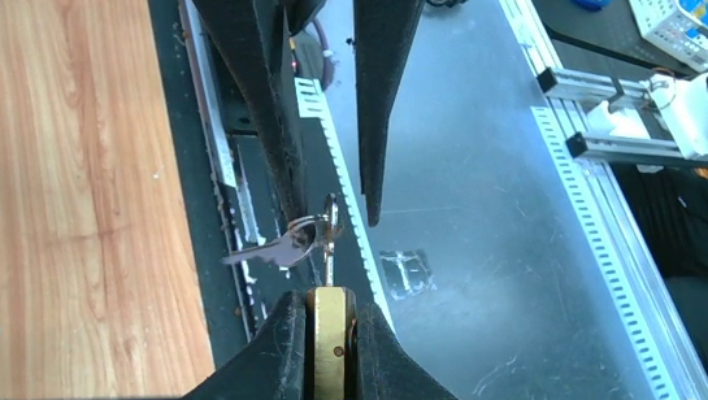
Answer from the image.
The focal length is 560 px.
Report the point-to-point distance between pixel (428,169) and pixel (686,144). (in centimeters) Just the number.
53.7
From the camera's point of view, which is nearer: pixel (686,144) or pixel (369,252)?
pixel (369,252)
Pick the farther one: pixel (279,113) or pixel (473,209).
pixel (473,209)
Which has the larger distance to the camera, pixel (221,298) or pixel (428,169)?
pixel (428,169)
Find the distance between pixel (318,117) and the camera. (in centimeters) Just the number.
57.4
